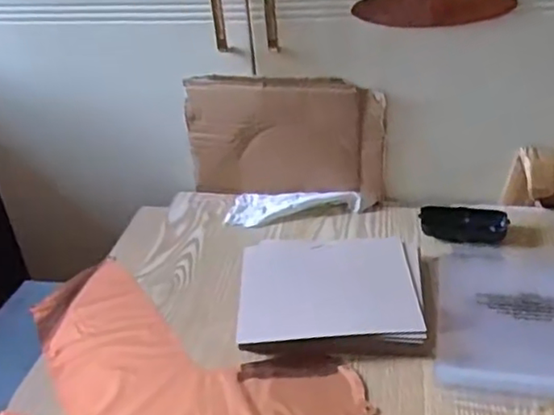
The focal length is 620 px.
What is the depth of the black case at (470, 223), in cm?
80.4
